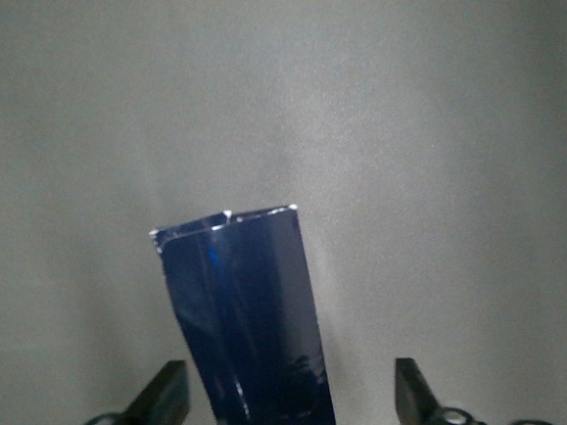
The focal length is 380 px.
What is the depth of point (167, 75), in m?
0.22
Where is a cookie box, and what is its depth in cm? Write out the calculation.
Pixel: (250, 324)
Endpoints: (193, 356), (319, 333)
Apparent size = sqrt((319 - 193)^2 + (356 - 333)^2) = 128 px
Real size ≈ 4.9 cm
Depth = focal length * real size / apparent size = 380 * 4.9 / 128 = 14.5 cm
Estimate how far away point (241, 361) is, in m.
0.14
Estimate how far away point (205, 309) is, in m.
0.13
